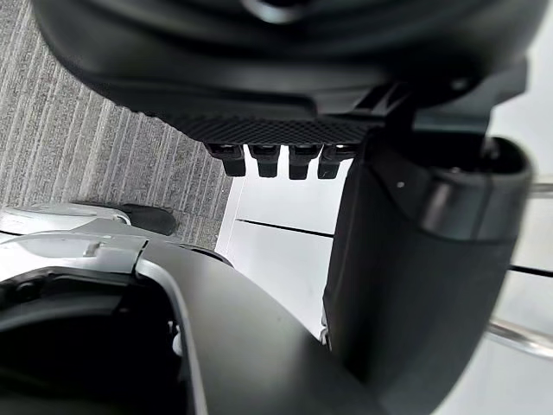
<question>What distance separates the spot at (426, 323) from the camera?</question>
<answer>The spot at (426, 323) is at a depth of 5.3 centimetres.</answer>
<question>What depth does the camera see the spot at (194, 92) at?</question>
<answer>Relative to the camera, the spot at (194, 92) sits at a depth of 5.3 centimetres.</answer>
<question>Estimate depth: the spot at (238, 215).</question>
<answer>The distance from the camera to the spot at (238, 215) is 55.5 centimetres.</answer>
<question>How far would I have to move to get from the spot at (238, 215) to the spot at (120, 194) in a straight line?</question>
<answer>The Euclidean distance from the spot at (238, 215) to the spot at (120, 194) measures 25.1 centimetres.</answer>
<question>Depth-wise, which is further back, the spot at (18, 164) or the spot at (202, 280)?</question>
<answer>Of the pair the spot at (18, 164) and the spot at (202, 280), the one farther out is the spot at (18, 164).</answer>
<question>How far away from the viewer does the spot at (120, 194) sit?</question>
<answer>The spot at (120, 194) sits 54.3 centimetres from the camera.</answer>
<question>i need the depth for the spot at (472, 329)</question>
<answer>In this image, the depth of the spot at (472, 329) is roughly 5.4 centimetres.</answer>
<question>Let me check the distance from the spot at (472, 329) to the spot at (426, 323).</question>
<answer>Straight-line distance, the spot at (472, 329) to the spot at (426, 323): 1.0 centimetres.</answer>
